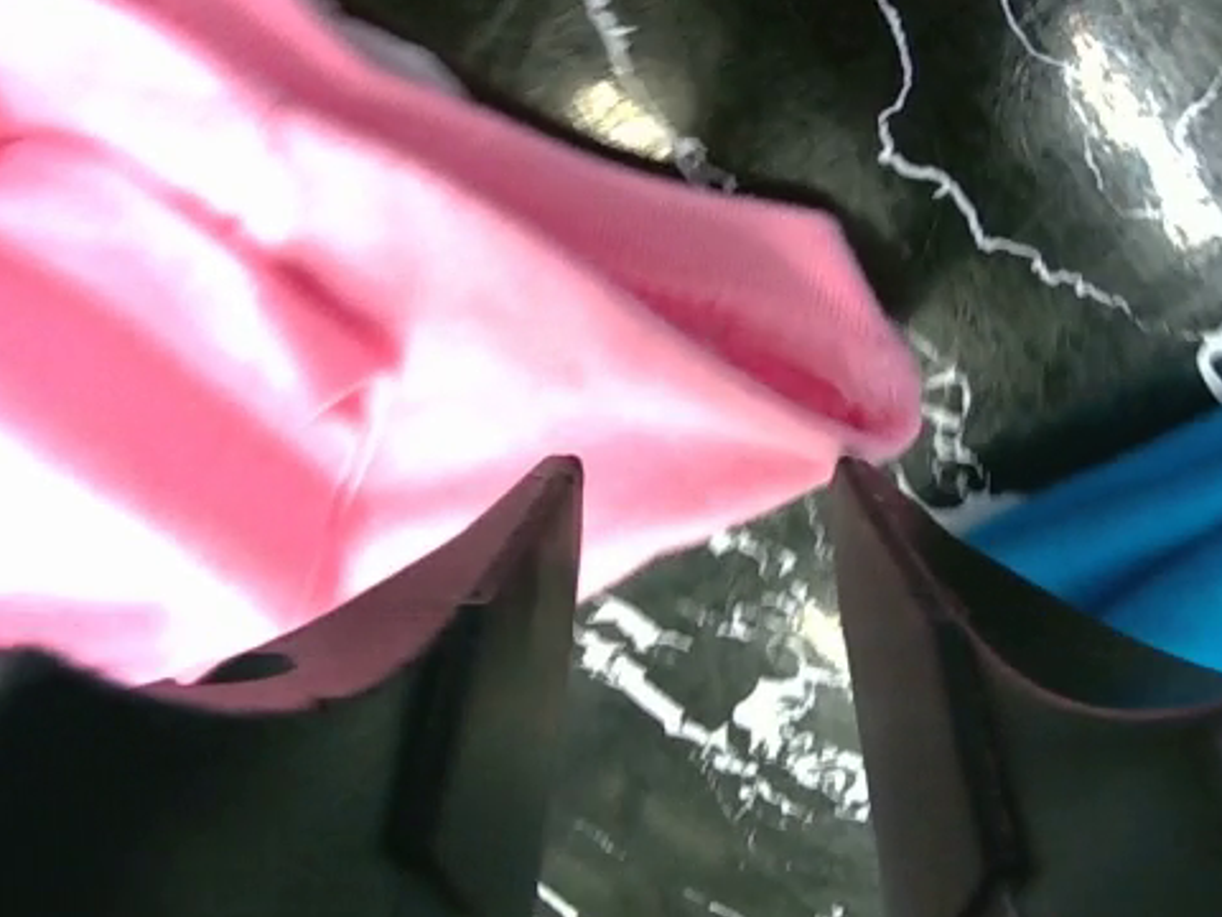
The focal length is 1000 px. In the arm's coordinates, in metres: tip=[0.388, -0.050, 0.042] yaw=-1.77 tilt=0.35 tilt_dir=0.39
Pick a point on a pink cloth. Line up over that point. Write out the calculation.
Pink cloth: at (250, 304)
Spot straight below the gripper: (721, 425)
Offset right in the picture ≈ -0.075 m
Offset up in the picture ≈ 0.018 m
Picture right, in the arm's axes = (cos(yaw), sin(yaw)) = (cos(-1.77), sin(-1.77)) = (-0.198, -0.980)
Picture up, in the arm's axes = (-sin(yaw), cos(yaw)) = (0.980, -0.198)
Move = offset right × picture right + offset up × picture up = -0.075 × (-0.198, -0.980) + 0.018 × (0.980, -0.198) = (0.032, 0.070) m
New position = tip + move = (0.388, -0.050) + (0.032, 0.070) = (0.420, 0.020) m
Distance to move = √(0.032² + 0.070²) = 0.077 m
Lined up before moving (within 0.02 m)? 0.077 ≥ 0.02, so no
